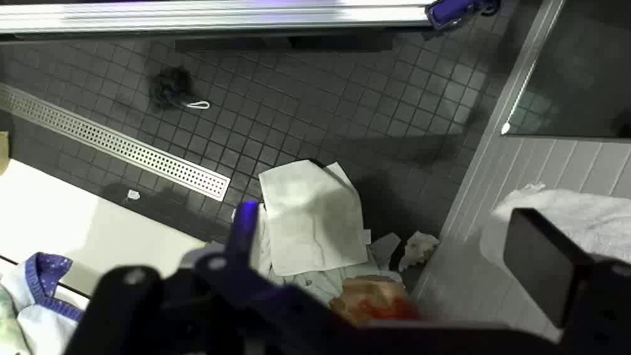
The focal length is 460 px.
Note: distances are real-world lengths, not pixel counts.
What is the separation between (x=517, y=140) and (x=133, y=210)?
107.6cm

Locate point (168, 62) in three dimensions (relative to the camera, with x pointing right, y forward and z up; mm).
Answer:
(-428, 1334, 335)

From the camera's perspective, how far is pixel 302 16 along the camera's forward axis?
0.480 m

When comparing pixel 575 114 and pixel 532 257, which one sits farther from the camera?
pixel 575 114

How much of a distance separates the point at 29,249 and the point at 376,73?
3.896ft

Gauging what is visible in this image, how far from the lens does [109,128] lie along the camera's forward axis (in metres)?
1.369

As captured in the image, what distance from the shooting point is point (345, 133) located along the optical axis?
4.335 feet

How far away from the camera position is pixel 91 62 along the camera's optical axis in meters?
1.351

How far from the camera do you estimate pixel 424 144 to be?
1.317m

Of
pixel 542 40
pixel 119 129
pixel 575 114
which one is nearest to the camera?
pixel 575 114

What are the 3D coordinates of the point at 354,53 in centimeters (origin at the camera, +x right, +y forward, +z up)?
(10.9, 130.2, 34.8)

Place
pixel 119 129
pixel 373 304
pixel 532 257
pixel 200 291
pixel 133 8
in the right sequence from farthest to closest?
pixel 119 129 → pixel 373 304 → pixel 133 8 → pixel 532 257 → pixel 200 291

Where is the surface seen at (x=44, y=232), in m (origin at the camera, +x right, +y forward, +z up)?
(-0.844, 1.417, -0.171)

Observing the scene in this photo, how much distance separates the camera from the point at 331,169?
1312 millimetres

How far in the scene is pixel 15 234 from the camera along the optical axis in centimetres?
141.5

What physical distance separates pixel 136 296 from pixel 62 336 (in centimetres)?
90.1

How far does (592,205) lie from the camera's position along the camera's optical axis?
1.524ft

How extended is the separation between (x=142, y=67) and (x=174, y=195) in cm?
38.7

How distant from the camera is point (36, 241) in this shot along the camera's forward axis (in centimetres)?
141.9

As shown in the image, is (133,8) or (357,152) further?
(357,152)

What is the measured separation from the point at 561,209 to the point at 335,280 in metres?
0.828

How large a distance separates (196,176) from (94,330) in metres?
1.307

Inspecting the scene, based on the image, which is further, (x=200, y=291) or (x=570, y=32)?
(x=570, y=32)
